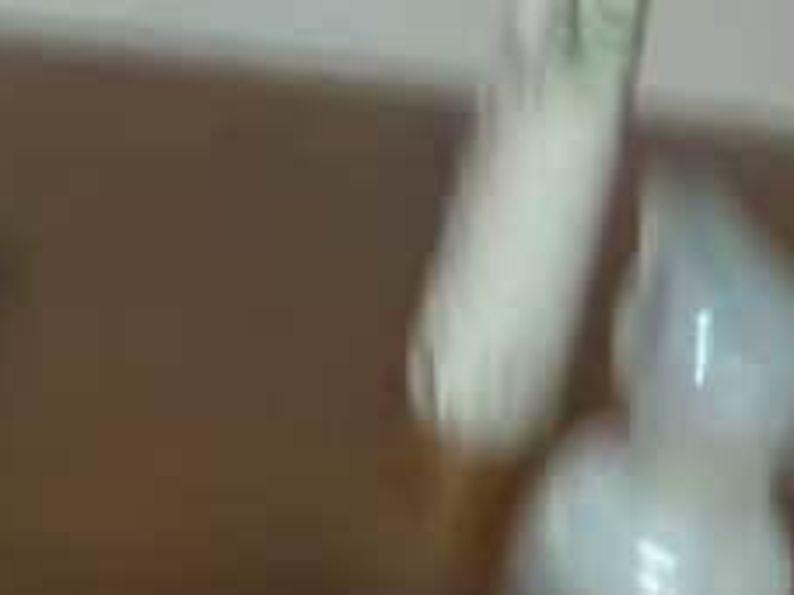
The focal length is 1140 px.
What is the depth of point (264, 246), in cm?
47.0
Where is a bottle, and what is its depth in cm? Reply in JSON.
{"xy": [652, 572], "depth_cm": 16.9}
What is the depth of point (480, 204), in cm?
31.6
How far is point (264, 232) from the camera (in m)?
0.478
